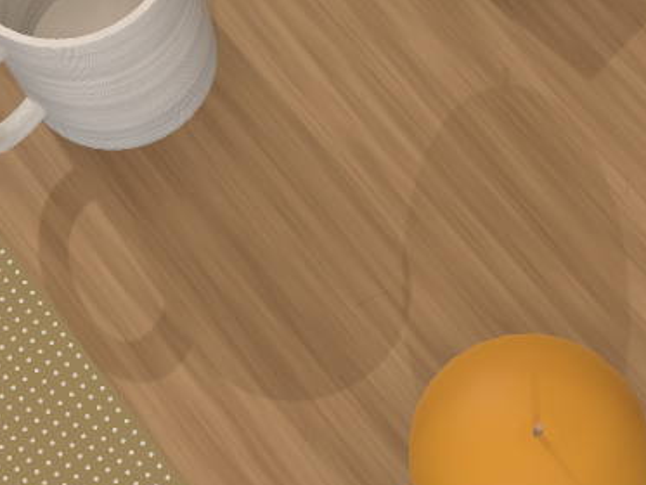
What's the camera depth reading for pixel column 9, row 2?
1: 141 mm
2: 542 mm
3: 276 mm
2
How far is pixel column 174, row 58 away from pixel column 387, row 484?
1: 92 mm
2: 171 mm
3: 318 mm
2
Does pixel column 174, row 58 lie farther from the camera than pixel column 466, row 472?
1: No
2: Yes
2
